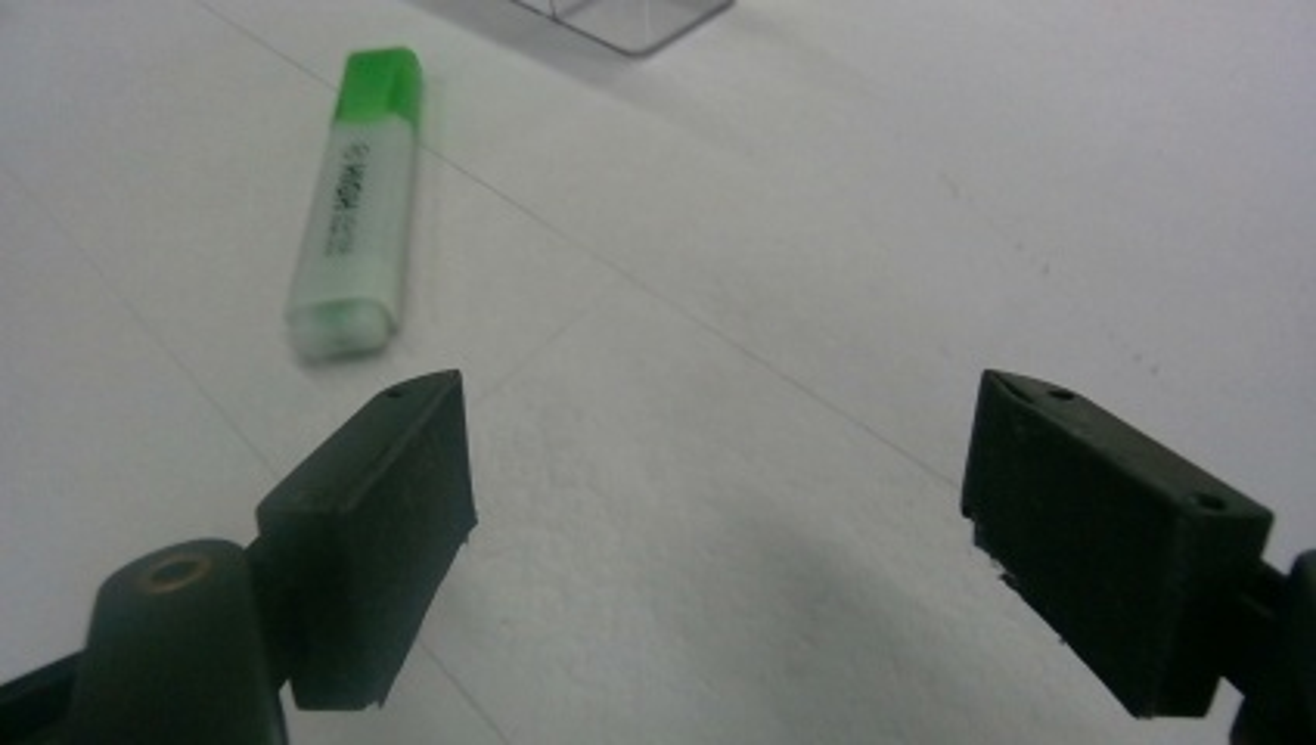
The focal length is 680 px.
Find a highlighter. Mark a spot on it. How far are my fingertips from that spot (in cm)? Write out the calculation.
Where the fingertips would meet: at (710, 411), depth ~ 11.2 cm
Highlighter: at (358, 203), depth ~ 17.6 cm
Ahead = object depth - fingertip depth = 17.6 - 11.2 = 6.4 cm
Right of the fingertips ~ -8.7 cm
Down from the fingertips ~ -5.1 cm
Distance = sqrt(ahead**2 + right**2 + down**2) = sqrt(6.4**2 + (-8.7)**2 + (-5.1)**2) = 11.9 cm
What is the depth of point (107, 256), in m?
0.189
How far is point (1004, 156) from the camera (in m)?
0.202
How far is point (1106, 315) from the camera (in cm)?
16.8
